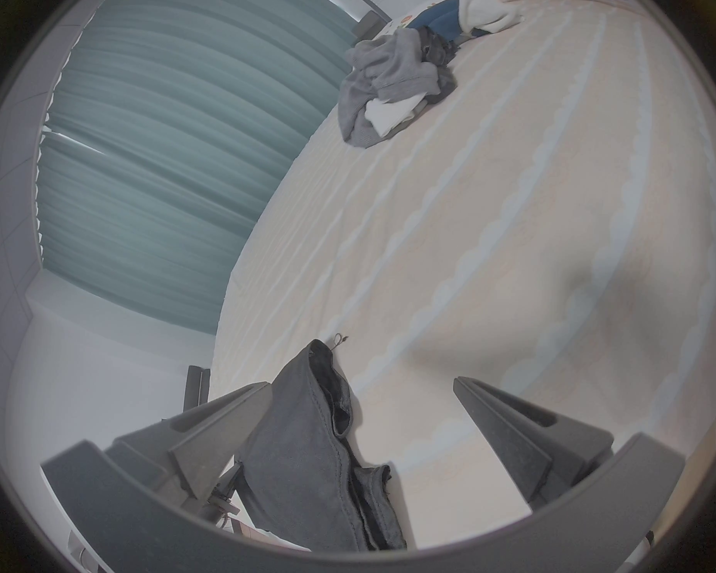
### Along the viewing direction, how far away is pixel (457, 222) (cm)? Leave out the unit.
15.1

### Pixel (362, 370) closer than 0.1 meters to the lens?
No

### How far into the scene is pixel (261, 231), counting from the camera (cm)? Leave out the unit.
89.0

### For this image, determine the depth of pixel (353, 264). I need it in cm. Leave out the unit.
23.6

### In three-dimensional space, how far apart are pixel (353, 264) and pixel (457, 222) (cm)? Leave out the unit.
12.5

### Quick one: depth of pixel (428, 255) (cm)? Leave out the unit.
16.2

